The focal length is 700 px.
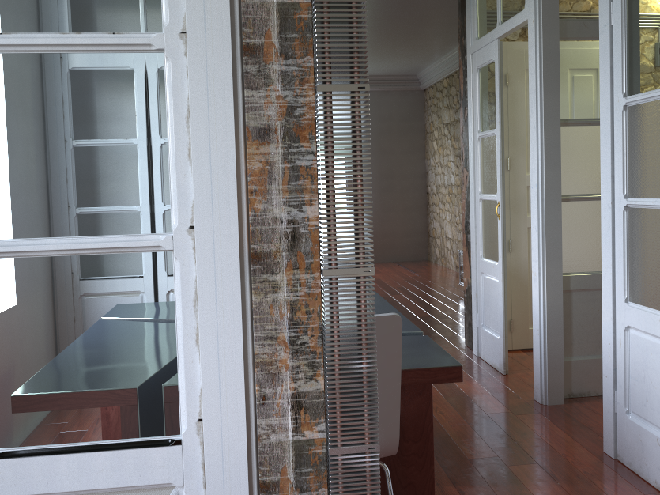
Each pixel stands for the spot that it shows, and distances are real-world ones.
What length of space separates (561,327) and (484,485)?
50.7 inches

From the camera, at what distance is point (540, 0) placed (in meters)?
3.77

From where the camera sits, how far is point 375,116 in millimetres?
11231

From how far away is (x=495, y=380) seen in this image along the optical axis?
4482 millimetres

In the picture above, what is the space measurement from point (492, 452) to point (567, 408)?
0.81 meters

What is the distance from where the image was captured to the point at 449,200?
1013 cm

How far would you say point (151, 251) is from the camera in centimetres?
154

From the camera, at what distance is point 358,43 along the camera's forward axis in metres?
1.50

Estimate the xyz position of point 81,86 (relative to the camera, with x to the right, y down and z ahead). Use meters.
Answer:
(-0.53, -0.34, 1.49)

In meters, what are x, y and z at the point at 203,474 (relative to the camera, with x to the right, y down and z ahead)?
(-0.28, 0.50, 1.58)

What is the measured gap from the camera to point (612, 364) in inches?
124

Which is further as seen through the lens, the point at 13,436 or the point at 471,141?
the point at 471,141

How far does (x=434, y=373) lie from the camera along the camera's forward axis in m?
2.35

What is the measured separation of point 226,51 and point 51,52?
0.37 m

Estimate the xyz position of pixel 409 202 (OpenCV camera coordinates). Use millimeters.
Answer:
(1295, -746, 11411)

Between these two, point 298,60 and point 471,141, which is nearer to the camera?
point 298,60

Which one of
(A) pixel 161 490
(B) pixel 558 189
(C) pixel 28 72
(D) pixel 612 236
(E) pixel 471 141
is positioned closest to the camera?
(C) pixel 28 72

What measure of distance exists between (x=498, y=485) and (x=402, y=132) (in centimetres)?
883

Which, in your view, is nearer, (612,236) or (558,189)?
(612,236)

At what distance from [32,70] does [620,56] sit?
2423mm

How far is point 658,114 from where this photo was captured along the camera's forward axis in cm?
272

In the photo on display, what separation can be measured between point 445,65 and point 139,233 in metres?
8.71

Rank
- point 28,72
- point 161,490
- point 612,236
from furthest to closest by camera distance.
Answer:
1. point 612,236
2. point 161,490
3. point 28,72
